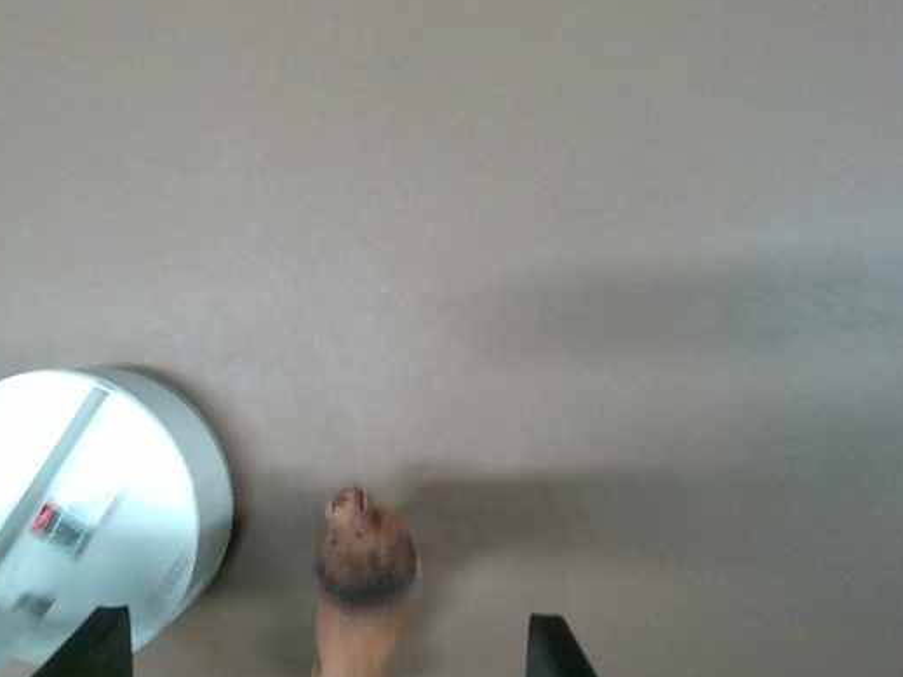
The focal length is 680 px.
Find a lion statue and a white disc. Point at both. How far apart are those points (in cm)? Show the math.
Lion statue: at (362, 625), depth: about 21.5 cm
White disc: at (73, 496), depth: about 26.9 cm
Difference across the image: about 12.1 cm
Depth difference = 26.9 - 21.5 = 5.4 cm
Straight-line distance = sqrt(difference across the image^2 + depth difference^2) = sqrt(12.1^2 + 5.4^2) = 13.3 cm
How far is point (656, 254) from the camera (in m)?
0.252
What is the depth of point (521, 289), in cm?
26.1
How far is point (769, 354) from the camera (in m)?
0.249
